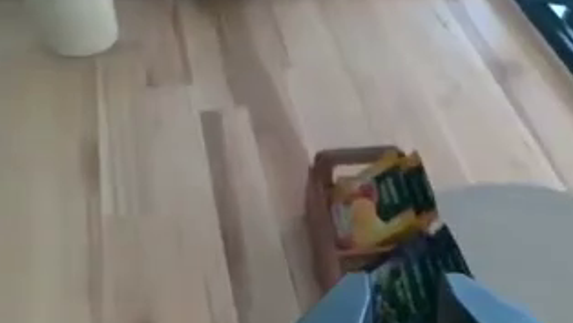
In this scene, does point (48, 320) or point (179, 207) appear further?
point (179, 207)

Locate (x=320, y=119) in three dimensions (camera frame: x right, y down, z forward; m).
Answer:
(0.034, -0.039, 0.566)

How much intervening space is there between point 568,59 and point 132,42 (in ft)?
1.54

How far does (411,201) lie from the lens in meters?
0.42

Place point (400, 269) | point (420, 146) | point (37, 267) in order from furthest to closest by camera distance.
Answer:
point (420, 146)
point (37, 267)
point (400, 269)

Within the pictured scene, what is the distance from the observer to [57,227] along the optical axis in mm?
471

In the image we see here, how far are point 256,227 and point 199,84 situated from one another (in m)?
0.18

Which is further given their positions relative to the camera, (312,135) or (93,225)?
(312,135)

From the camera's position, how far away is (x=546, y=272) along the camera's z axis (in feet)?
1.50

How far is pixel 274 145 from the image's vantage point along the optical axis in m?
0.54

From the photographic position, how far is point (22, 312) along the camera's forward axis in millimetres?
421

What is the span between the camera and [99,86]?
1.900 feet

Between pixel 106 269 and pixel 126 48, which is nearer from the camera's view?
pixel 106 269

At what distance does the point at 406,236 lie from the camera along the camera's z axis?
15.95 inches

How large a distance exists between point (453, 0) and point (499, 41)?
0.09m

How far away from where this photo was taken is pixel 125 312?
42.4cm

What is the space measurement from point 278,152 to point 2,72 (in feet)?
0.88

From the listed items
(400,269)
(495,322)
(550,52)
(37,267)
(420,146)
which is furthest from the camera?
(550,52)

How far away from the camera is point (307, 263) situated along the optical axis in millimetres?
455

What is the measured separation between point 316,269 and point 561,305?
7.65 inches

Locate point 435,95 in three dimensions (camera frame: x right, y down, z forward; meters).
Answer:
(0.153, -0.067, 0.597)

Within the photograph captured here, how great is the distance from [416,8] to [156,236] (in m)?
0.42

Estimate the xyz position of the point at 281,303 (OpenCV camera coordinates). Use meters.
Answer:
(-0.002, 0.104, 0.432)
